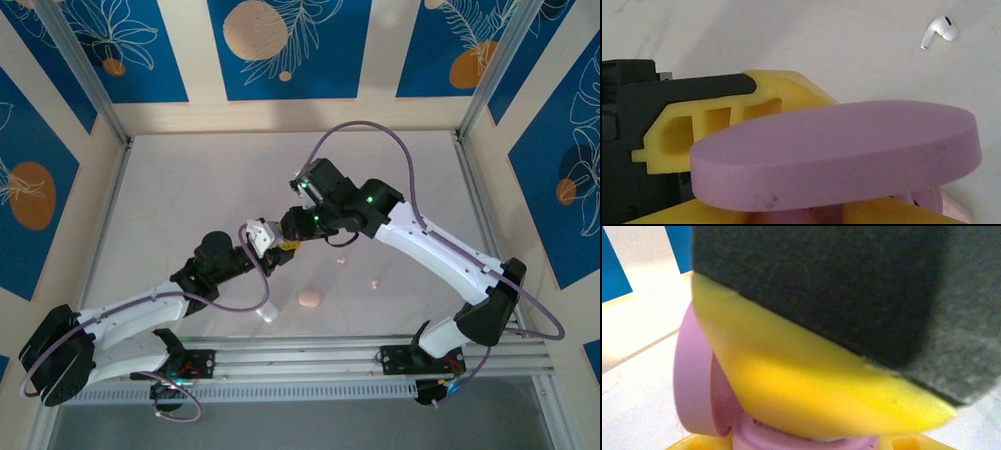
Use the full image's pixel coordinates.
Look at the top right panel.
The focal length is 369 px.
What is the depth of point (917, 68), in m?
0.318
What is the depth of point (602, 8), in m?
0.508
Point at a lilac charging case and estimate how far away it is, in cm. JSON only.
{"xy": [836, 152], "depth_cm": 6.1}
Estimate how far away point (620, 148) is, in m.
0.103
